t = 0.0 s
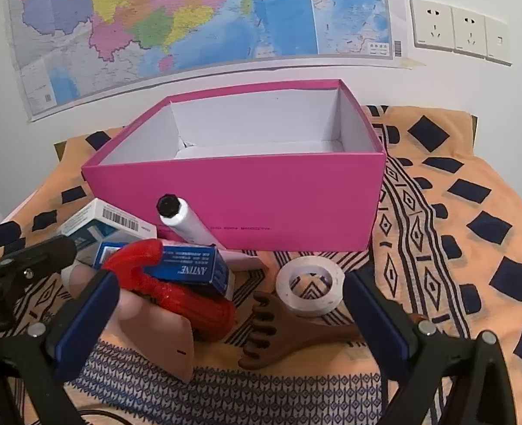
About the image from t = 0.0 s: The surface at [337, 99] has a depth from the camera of 37.5cm.
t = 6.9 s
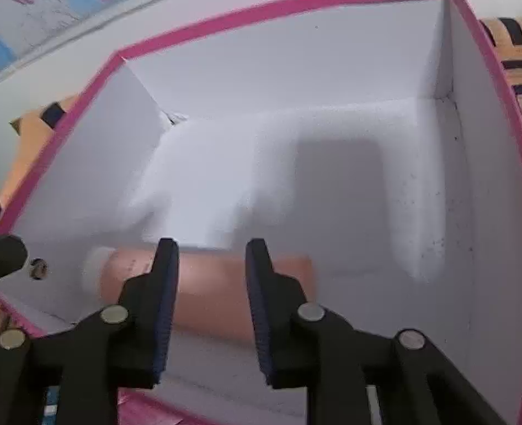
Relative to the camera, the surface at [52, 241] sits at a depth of 23.2cm.
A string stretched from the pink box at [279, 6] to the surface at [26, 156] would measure 46.6cm.
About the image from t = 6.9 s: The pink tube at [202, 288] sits 20.5cm from the camera.
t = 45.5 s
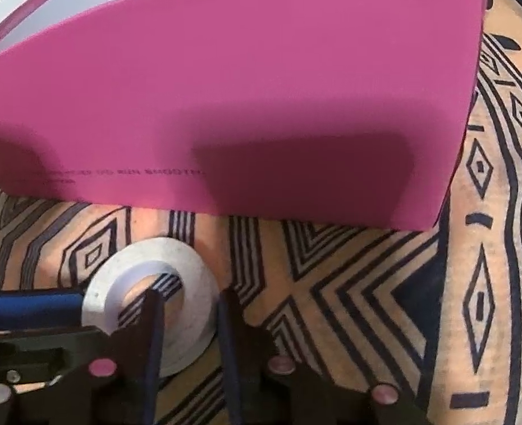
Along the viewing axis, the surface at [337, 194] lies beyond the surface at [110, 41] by 4.1cm.
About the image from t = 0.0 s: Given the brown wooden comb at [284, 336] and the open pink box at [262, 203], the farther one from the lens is the open pink box.
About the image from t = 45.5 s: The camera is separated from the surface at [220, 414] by 10.4cm.
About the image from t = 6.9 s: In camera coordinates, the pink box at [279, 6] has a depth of 20.6cm.
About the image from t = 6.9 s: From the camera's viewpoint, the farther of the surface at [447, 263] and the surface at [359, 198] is the surface at [359, 198].
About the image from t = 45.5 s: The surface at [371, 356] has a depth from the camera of 10.7cm.
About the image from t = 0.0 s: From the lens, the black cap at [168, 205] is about 18.6cm away.
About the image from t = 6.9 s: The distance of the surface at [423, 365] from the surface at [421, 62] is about 22.0cm.
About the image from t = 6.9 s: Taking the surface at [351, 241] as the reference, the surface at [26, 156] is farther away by 23.6cm.
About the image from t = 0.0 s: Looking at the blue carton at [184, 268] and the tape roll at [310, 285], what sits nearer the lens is the blue carton.
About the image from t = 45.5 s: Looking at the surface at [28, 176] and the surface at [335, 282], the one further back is the surface at [28, 176].
